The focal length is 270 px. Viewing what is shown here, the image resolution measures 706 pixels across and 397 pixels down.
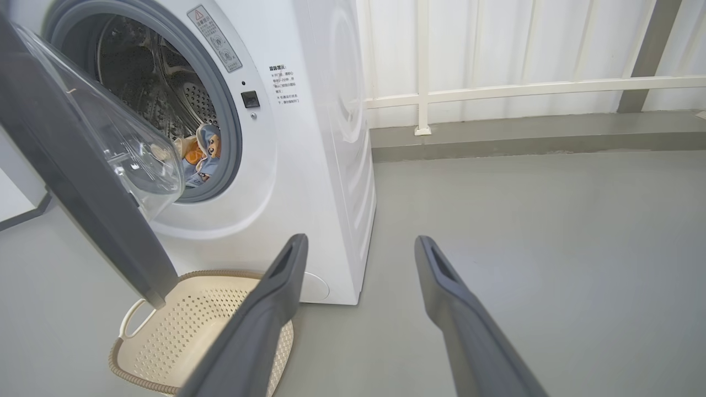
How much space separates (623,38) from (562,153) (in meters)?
0.43

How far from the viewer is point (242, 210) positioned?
470 millimetres

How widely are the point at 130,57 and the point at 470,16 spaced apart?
3.265 feet

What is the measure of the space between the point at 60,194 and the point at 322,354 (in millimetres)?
445

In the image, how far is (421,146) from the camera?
103.3 centimetres

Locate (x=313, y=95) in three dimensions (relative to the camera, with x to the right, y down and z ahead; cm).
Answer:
(-4.9, -12.6, 33.3)

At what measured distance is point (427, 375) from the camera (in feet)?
1.39

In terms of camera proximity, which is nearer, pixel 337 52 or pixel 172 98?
pixel 337 52

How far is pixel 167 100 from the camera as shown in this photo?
2.107ft

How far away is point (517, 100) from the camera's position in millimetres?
1093

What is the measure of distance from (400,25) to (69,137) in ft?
3.34

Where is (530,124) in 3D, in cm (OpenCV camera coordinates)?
(71.8, -29.2, 106.9)

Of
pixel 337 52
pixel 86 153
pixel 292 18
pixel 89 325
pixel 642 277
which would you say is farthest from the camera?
pixel 89 325

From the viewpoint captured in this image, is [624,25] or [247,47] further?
[624,25]

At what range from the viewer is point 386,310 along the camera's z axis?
53.8 centimetres

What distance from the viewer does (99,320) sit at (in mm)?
647

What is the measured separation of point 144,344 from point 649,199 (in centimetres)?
122.4

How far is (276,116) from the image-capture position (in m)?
0.35

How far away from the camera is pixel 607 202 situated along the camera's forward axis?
0.70 metres

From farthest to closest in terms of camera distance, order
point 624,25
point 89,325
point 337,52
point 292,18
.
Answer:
point 624,25 > point 89,325 > point 337,52 > point 292,18

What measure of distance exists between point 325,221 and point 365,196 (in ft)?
0.78

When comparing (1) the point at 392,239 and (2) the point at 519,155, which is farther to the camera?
(2) the point at 519,155

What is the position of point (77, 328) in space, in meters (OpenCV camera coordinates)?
(-0.686, 0.331, 0.630)
